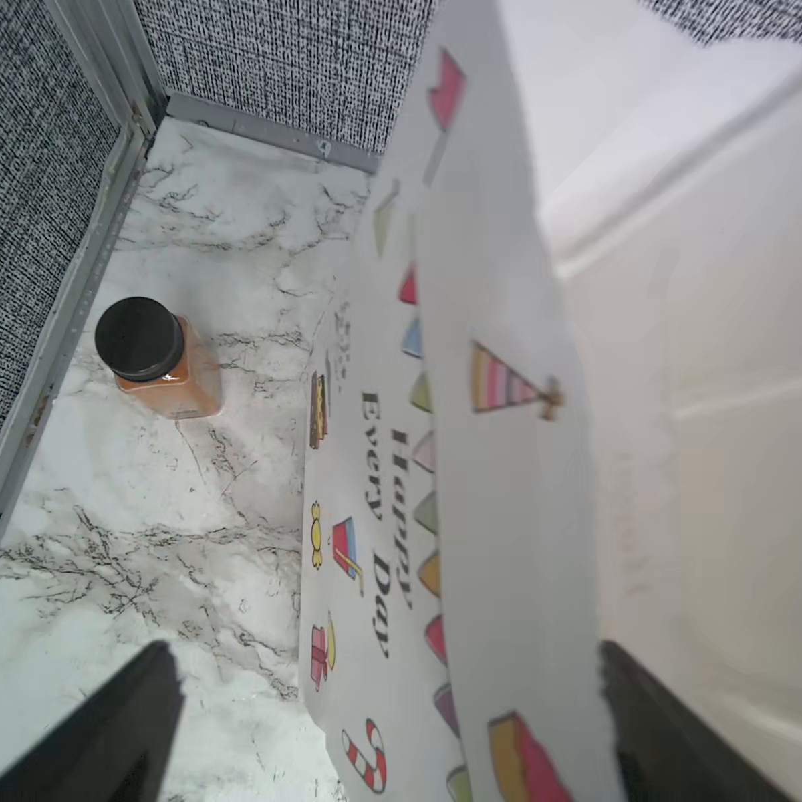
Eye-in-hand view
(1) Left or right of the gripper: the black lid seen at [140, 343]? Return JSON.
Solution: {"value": "left"}
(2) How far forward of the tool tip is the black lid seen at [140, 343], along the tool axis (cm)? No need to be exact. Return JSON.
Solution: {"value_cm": 17}
